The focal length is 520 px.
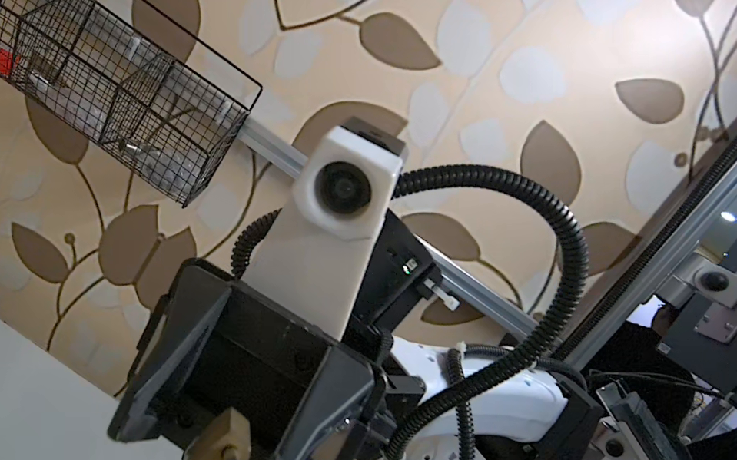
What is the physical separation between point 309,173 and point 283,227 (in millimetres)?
25

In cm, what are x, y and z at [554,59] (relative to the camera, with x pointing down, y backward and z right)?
(-20.0, -72.7, 21.8)

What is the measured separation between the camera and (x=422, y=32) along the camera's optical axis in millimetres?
696

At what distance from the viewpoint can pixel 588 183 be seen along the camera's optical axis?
766 millimetres

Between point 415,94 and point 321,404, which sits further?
point 415,94

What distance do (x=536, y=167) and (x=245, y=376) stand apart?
2.021ft

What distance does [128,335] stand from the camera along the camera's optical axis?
2.404ft

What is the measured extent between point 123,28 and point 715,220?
0.79 m

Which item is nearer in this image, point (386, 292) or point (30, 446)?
point (386, 292)

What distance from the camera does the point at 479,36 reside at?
70.7 centimetres

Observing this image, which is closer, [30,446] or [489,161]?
[30,446]

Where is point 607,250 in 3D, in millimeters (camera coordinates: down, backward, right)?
(26, -790, 300)

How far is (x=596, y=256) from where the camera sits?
0.79m

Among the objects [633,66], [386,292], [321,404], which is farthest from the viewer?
[633,66]

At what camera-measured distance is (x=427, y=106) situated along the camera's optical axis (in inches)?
28.18

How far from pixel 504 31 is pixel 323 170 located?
1.888 ft

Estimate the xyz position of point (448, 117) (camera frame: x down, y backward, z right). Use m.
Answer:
(-0.137, -0.723, 0.093)

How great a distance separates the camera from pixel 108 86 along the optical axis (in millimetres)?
568

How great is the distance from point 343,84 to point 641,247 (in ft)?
1.45

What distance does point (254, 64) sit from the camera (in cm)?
67.1

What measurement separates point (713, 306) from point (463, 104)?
0.42 m

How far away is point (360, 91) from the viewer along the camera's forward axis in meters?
0.70

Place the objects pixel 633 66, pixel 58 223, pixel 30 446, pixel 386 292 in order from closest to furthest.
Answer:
pixel 386 292 < pixel 30 446 < pixel 58 223 < pixel 633 66
